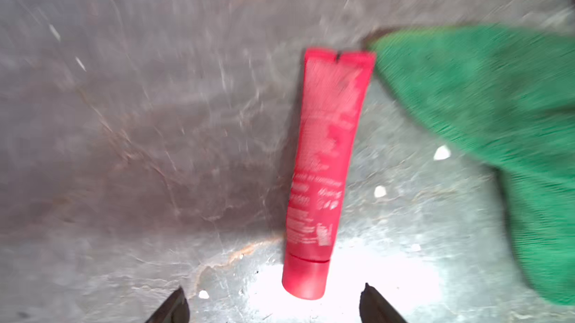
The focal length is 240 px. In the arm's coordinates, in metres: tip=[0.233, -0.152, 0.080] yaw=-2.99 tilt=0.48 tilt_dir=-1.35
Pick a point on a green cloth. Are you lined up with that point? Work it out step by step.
Green cloth: at (510, 91)
Going straight down, the gripper lands at: (278, 242)
Error right in the picture ≈ 0.156 m
Error up in the picture ≈ 0.096 m
Picture right, in the arm's axes = (cos(yaw), sin(yaw)) = (cos(-2.99), sin(-2.99)) = (-0.989, -0.151)
Picture up, in the arm's axes = (-sin(yaw), cos(yaw)) = (0.151, -0.989)
Move = error right × picture right + error up × picture up = 0.156 × (-0.989, -0.151) + 0.096 × (0.151, -0.989) = (-0.140, -0.118) m
Goal = tip + move = (0.233, -0.152) + (-0.140, -0.118) = (0.093, -0.270) m
Length of the move = √((-0.140)² + (-0.118)²) = 0.183 m
Lined up (within 0.02 m)? 0.183 ≥ 0.02, so no
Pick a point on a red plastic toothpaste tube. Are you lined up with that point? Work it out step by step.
Red plastic toothpaste tube: at (338, 75)
Going straight down, the gripper lands at: (278, 242)
Error right in the picture ≈ 0.039 m
Error up in the picture ≈ 0.105 m
Picture right, in the arm's axes = (cos(yaw), sin(yaw)) = (cos(-2.99), sin(-2.99)) = (-0.989, -0.151)
Picture up, in the arm's axes = (-sin(yaw), cos(yaw)) = (0.151, -0.989)
Move = error right × picture right + error up × picture up = 0.039 × (-0.989, -0.151) + 0.105 × (0.151, -0.989) = (-0.023, -0.110) m
Goal = tip + move = (0.233, -0.152) + (-0.023, -0.110) = (0.210, -0.262) m
Length of the move = √((-0.023)² + (-0.110)²) = 0.112 m
Lined up (within 0.02 m)? 0.112 ≥ 0.02, so no
